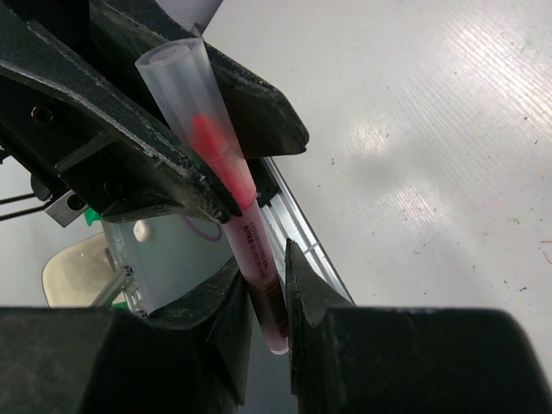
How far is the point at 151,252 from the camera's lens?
779 millimetres

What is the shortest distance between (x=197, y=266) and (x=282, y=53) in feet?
1.370

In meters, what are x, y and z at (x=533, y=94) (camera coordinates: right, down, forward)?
(0.247, -0.109, 0.330)

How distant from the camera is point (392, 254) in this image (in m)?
0.422

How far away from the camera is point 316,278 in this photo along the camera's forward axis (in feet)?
0.326

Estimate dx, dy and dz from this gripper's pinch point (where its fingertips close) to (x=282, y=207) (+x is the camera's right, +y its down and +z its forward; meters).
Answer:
(0.005, -0.015, 0.385)

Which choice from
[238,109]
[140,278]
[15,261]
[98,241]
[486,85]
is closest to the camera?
[238,109]

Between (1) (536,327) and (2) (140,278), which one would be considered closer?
(1) (536,327)

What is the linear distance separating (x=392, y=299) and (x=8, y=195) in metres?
2.353

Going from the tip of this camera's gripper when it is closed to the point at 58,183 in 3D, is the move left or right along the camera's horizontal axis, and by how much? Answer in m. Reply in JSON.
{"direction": "left", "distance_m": 0.079}

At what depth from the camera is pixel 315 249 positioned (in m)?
0.496

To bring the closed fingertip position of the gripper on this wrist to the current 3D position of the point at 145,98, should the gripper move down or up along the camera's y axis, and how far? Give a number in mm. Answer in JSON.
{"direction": "up", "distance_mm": 52}

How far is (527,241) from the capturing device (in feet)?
1.098

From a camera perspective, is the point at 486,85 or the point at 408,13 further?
the point at 408,13

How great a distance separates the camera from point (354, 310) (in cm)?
3.4

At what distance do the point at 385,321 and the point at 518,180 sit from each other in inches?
15.09

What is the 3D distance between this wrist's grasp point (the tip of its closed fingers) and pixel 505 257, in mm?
310

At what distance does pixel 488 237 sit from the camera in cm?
35.6

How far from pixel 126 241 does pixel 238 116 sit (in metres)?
0.875

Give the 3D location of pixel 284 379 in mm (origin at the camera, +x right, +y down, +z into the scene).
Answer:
(2, 279, 538)

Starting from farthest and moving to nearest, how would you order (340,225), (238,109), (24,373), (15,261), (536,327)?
(15,261), (340,225), (536,327), (238,109), (24,373)

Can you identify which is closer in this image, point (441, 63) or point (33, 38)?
point (33, 38)

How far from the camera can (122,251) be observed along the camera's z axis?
867 mm

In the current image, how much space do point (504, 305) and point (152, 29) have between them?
1.315 feet

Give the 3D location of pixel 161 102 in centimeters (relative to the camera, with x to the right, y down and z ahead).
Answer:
(-2.4, -2.1, 6.8)

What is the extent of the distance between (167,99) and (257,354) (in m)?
0.577

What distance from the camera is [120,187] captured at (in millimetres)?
120
